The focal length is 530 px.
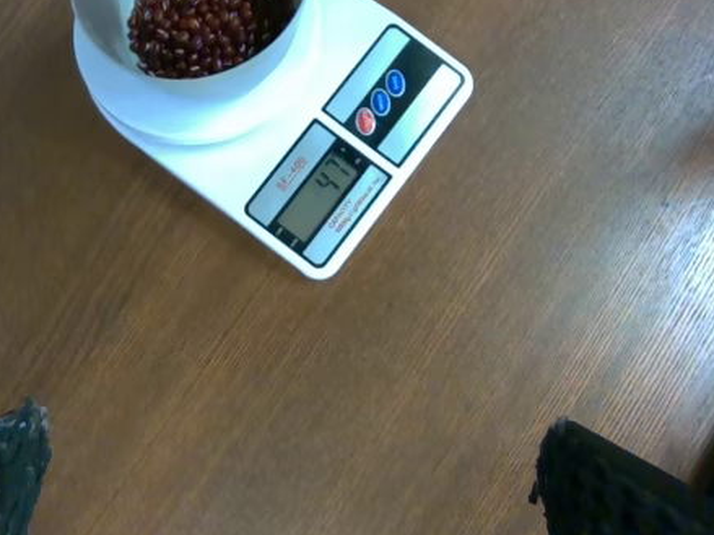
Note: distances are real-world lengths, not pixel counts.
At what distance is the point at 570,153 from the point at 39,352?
0.337 metres

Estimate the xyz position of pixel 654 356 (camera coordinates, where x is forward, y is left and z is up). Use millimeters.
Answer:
(310, -163, -49)

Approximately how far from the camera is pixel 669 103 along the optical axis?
0.332 m

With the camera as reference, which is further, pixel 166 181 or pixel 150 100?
pixel 166 181

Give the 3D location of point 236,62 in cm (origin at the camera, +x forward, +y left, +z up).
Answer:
(27.5, 6.5, 10.9)

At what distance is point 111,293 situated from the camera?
304 millimetres

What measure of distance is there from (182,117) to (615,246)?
255mm

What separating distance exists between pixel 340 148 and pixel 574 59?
158 mm

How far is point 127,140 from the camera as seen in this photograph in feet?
1.046

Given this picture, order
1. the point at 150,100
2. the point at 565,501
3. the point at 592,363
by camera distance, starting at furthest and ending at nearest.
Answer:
the point at 592,363 → the point at 150,100 → the point at 565,501

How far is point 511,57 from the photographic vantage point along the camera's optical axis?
33.3 cm

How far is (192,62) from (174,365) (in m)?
0.170

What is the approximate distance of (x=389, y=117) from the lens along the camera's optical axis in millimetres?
307

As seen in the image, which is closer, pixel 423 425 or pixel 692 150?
pixel 423 425

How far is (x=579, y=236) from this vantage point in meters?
0.318

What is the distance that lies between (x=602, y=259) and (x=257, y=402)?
0.213 m

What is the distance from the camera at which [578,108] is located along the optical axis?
1.081 feet

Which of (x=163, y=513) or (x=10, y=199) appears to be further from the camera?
(x=10, y=199)

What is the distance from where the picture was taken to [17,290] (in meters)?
0.303

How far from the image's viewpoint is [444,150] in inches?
12.72

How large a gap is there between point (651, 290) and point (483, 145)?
12.4cm

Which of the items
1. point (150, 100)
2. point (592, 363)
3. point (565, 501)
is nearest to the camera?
point (565, 501)

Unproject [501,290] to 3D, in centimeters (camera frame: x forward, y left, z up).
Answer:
(31.2, -8.1, -1.3)
